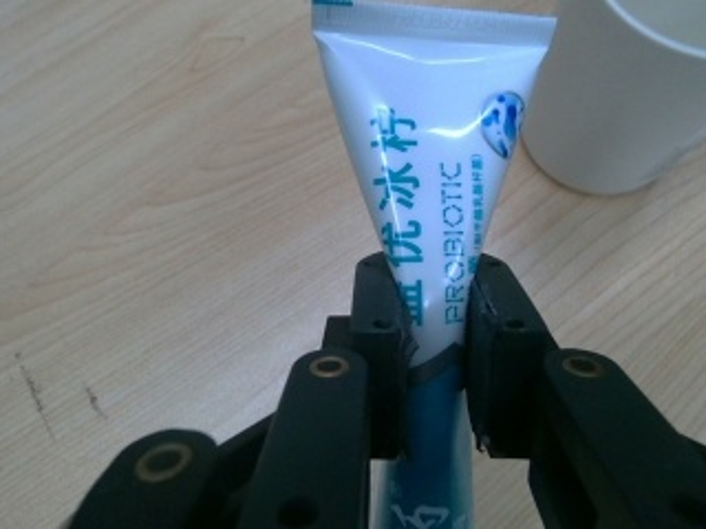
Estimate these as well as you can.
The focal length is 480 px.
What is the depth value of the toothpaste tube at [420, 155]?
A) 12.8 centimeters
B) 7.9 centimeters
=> B
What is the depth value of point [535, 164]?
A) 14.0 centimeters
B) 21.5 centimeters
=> B
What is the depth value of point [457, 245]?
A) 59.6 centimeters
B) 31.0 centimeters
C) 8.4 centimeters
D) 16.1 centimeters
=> C
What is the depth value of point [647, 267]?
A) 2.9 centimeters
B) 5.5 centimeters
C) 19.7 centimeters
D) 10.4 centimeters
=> C
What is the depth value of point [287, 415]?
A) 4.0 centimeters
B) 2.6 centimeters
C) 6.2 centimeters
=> C
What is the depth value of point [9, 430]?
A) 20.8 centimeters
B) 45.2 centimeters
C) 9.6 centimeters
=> A
